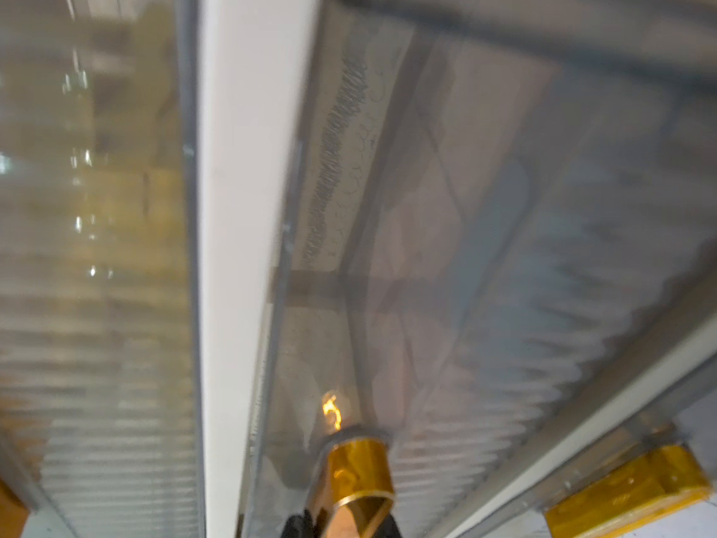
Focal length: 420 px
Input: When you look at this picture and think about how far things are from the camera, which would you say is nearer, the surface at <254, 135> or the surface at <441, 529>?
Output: The surface at <254, 135>
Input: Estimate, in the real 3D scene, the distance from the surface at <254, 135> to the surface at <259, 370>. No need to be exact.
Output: 4 cm
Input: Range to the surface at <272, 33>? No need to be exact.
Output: 4 cm
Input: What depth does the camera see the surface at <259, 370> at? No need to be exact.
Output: 7 cm
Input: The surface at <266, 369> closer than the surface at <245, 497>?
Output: Yes
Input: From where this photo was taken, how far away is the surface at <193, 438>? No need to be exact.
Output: 9 cm
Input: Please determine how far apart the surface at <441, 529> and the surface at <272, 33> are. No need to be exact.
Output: 14 cm
